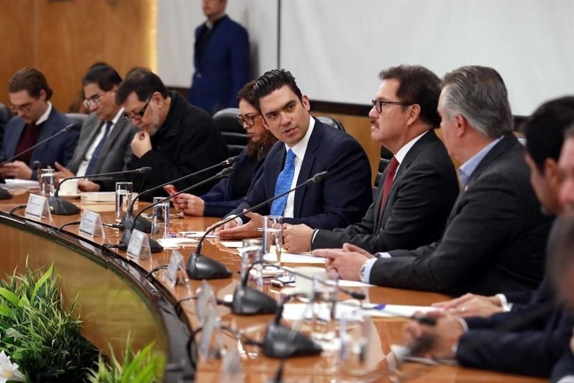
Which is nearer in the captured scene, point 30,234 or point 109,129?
point 30,234

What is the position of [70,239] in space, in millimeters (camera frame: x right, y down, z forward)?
(-791, 174, 5569)

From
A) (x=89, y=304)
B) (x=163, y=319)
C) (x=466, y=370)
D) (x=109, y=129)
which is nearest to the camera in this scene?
(x=466, y=370)

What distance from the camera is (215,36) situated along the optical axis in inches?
428

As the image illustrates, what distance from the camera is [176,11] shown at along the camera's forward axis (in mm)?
12609

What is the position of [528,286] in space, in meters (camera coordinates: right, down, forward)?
(0.62, 0.24, 3.90)

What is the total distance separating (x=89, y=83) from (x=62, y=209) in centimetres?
255

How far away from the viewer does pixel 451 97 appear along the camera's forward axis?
4093mm

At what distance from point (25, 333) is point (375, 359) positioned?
284 centimetres

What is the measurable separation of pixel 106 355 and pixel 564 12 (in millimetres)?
2164

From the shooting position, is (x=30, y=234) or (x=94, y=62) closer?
(x=30, y=234)

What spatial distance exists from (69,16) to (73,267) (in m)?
8.98

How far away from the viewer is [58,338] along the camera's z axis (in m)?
5.47

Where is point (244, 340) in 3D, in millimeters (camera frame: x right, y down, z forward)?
(-88, 305, 3116)

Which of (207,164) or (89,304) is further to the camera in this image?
(207,164)

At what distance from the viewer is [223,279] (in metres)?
4.23

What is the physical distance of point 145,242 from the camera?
477cm

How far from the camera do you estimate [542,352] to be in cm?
289

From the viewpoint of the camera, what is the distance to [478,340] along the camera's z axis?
296 cm

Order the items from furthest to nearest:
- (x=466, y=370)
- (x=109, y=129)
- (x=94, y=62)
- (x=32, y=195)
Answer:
(x=94, y=62) → (x=109, y=129) → (x=32, y=195) → (x=466, y=370)

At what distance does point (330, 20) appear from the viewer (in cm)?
886

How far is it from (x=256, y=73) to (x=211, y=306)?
306 inches

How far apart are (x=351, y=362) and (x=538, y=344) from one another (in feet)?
1.17
